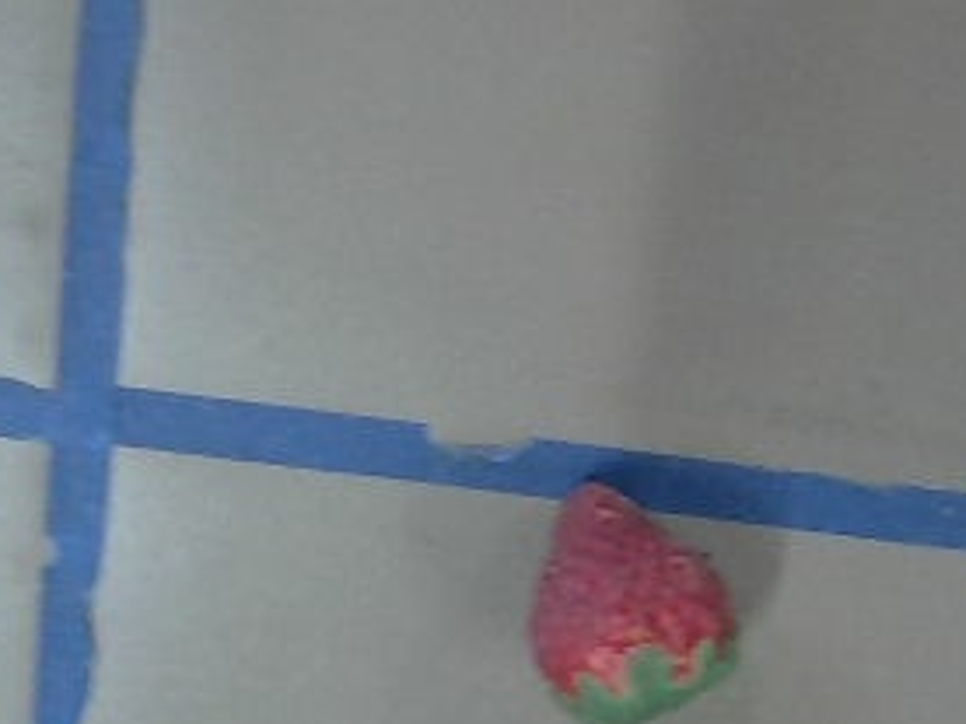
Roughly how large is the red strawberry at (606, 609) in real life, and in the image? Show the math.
Physical size: about 2.9 cm
Endpoints: (548, 566), (705, 683)
Apparent size = sqrt((705 - 548)^2 + (683 - 566)^2) = 196 px
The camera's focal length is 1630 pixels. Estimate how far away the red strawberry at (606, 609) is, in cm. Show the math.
Depth = focal length * physical size / apparent size = 1630 * 2.9 / 196 = 24.1 cm
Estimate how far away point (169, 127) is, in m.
0.240
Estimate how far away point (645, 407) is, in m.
0.253
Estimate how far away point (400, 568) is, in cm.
26.3
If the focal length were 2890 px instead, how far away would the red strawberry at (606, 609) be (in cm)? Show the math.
Depth = focal length * physical size / apparent size = 2890 * 2.9 / 196 = 42.8 cm
